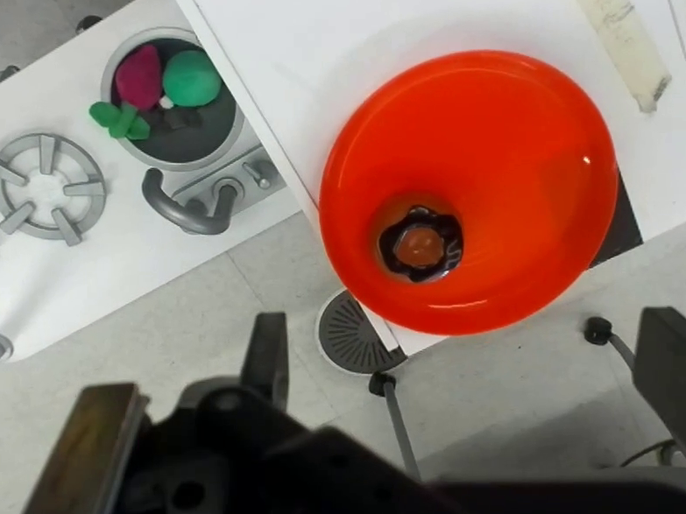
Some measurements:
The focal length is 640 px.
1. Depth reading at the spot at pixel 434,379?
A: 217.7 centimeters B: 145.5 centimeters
B
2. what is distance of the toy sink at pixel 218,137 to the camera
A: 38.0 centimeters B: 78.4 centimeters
B
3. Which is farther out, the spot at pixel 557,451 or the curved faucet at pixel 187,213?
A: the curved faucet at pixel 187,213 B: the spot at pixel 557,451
B
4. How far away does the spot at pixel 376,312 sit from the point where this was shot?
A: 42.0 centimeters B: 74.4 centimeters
A
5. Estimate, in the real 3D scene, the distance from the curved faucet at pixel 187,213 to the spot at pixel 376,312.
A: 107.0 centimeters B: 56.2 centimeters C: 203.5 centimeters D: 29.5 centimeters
D
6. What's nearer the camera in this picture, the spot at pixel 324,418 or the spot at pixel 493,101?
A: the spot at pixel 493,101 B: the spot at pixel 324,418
A
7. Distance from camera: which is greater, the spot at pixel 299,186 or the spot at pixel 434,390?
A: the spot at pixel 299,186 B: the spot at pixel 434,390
B
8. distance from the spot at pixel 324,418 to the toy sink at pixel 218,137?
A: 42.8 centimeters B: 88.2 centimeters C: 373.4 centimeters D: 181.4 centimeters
B
